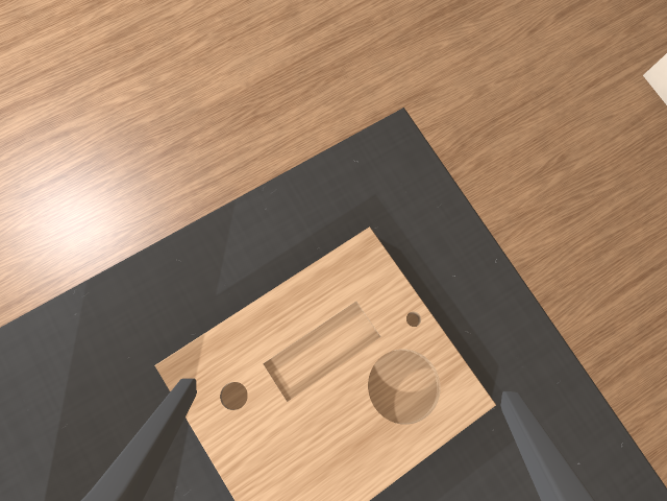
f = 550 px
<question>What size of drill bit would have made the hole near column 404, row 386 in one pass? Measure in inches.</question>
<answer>2</answer>
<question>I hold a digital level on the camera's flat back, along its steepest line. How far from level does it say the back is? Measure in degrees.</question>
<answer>14</answer>
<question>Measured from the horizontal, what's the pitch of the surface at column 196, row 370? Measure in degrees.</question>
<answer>0</answer>
